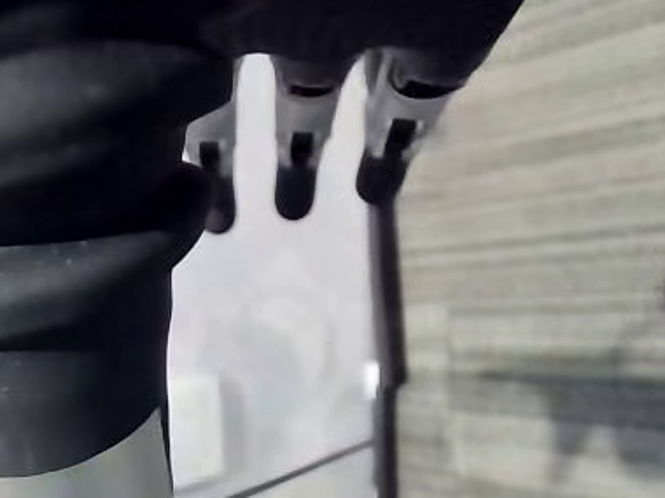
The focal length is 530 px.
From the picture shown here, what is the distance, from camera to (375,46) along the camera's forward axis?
0.083 metres

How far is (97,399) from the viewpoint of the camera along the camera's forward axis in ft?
0.205

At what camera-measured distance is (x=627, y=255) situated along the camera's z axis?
1.831ft

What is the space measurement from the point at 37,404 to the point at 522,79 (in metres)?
0.638

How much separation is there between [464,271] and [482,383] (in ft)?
0.423

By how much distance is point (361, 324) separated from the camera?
64.4 centimetres

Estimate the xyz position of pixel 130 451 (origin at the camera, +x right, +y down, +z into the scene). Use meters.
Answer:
(-0.029, 0.029, 0.071)

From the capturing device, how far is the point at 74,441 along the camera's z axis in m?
0.063

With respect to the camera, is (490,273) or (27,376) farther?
(490,273)

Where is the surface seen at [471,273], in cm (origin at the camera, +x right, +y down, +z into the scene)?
(15.6, 2.9, 63.8)

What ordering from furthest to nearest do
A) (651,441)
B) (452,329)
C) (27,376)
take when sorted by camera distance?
(452,329) > (651,441) > (27,376)

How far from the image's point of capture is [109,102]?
0.047 meters

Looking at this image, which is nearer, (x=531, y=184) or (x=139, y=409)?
(x=139, y=409)

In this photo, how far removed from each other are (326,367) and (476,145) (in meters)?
0.303

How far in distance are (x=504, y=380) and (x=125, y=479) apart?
0.596m

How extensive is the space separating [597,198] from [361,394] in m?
0.321

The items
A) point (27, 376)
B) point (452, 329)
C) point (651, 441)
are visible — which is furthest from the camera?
point (452, 329)

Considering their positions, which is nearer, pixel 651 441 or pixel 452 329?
pixel 651 441

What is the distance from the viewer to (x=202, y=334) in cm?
42.2

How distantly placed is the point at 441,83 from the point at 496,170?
54.6 cm

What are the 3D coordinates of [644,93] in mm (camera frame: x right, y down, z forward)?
(288, -145, 555)

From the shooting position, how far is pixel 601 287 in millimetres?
569

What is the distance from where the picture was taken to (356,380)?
62.5 centimetres
